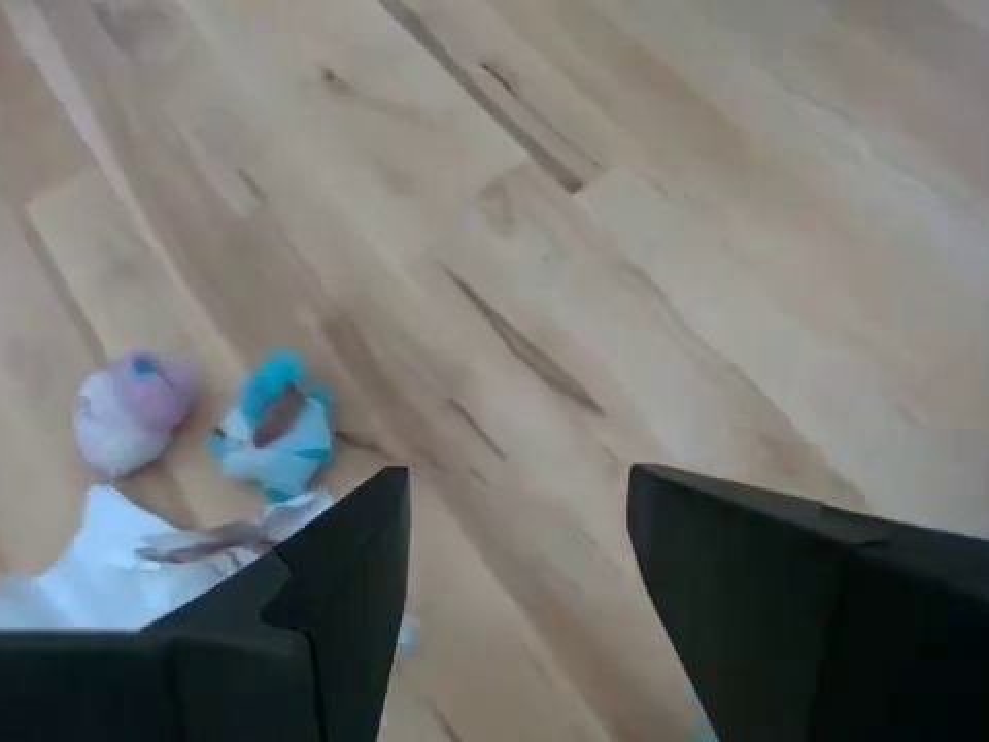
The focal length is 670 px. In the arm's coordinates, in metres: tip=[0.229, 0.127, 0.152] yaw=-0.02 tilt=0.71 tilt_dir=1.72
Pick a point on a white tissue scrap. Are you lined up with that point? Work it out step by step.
White tissue scrap: pixel (108, 588)
Going straight down, the gripper lands at: (542, 560)
Error right in the picture ≈ -0.170 m
Error up in the picture ≈ -0.011 m
Picture right, in the arm's axes = (cos(yaw), sin(yaw)) = (cos(-0.02), sin(-0.02)) = (1.000, -0.020)
Picture up, in the arm's axes = (-sin(yaw), cos(yaw)) = (0.020, 1.000)
Move = error right × picture right + error up × picture up = -0.170 × (1.000, -0.020) + (-0.011) × (0.020, 1.000) = (-0.170, -0.008) m
New position = tip + move = (0.229, 0.127) + (-0.170, -0.008) = (0.059, 0.119) m
Length of the move = √((-0.170)² + (-0.008)²) = 0.170 m
Lined up (within 0.02 m)? 0.170 ≥ 0.02, so no
